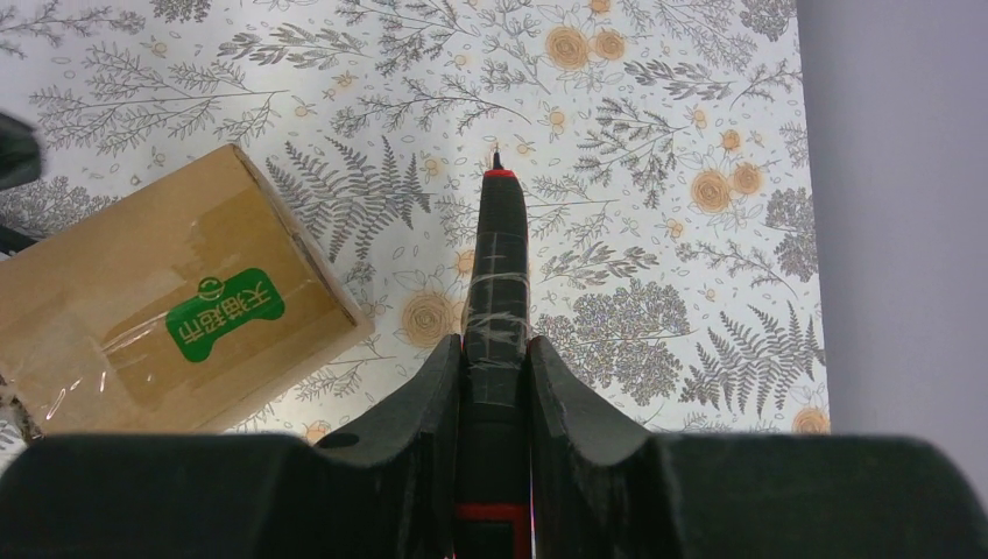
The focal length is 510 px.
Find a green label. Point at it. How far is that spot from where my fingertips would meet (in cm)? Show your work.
Where the fingertips would meet: pixel (496, 347), depth ≈ 14.9 cm
Green label: pixel (245, 299), depth ≈ 20.2 cm
Forward = object depth − fingertip depth = 20.2 − 14.9 = 5.3 cm
Right of the fingertips ≈ -10.1 cm
Down from the fingertips ≈ -1.2 cm
Straight-line distance = √(forward² + right² + down²) = √(5.3² + (-10.1)² + (-1.2)²) = 11.5 cm
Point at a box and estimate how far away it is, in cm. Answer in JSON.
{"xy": [176, 308], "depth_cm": 19.6}
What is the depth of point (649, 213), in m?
0.44
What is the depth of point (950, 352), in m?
0.39
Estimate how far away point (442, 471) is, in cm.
9.6
